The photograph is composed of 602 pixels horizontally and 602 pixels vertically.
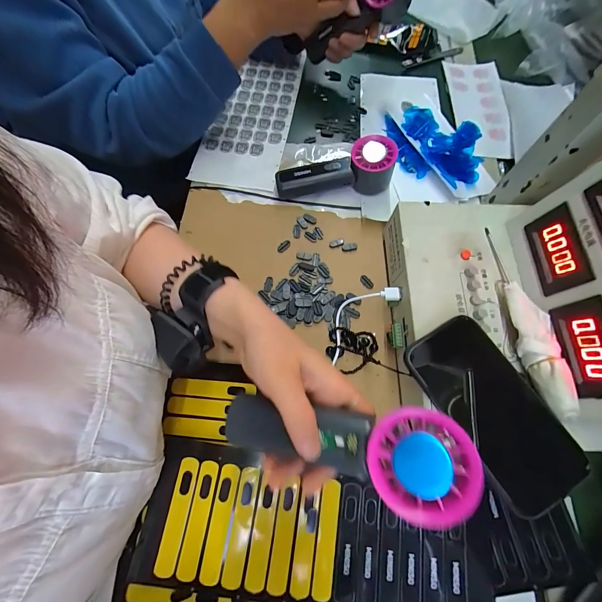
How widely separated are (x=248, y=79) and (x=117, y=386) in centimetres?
52.7

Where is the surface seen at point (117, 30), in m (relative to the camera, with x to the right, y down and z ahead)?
(-0.224, -0.331, 0.364)

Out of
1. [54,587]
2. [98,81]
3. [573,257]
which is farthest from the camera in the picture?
[98,81]

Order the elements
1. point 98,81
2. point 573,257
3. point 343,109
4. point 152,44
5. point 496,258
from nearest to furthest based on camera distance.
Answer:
point 573,257 → point 496,258 → point 98,81 → point 152,44 → point 343,109

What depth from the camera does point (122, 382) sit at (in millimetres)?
208

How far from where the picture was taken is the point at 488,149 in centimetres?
45.0

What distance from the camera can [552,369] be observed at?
24.6 cm

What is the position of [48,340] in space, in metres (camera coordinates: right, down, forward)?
(-0.144, 0.022, 0.170)

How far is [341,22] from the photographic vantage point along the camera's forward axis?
43.5cm

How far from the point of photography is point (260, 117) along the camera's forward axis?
1.567 feet

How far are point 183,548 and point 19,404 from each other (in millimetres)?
207

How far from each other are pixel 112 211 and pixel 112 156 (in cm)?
17.6

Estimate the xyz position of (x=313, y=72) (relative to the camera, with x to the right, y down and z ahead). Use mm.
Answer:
(22, -385, 502)

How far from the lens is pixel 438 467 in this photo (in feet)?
0.534

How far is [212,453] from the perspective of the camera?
0.286 meters

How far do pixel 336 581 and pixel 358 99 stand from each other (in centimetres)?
62.2

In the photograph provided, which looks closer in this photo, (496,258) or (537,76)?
(496,258)

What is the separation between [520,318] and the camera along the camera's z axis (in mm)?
277

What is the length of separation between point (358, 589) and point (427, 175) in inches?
18.71

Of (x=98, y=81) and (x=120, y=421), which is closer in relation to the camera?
(x=120, y=421)

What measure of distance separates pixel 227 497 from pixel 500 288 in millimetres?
328

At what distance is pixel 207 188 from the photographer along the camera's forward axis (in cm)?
41.4

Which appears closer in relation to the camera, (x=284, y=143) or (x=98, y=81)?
(x=98, y=81)
